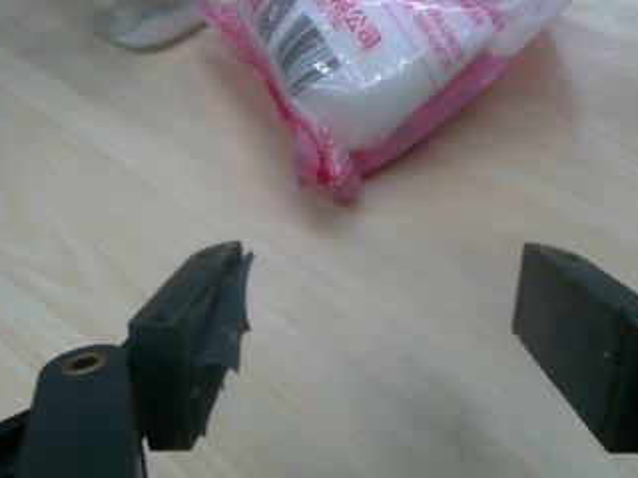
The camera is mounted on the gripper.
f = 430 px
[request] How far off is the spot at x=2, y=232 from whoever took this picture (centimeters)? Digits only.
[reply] 17.9
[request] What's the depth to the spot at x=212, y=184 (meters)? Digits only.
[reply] 0.184
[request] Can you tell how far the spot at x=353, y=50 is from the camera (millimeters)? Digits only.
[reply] 150
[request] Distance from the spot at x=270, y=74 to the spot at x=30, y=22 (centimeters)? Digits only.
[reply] 20.0
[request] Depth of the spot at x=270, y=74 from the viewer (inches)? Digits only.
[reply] 6.8
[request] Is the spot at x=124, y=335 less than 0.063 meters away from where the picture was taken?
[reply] no
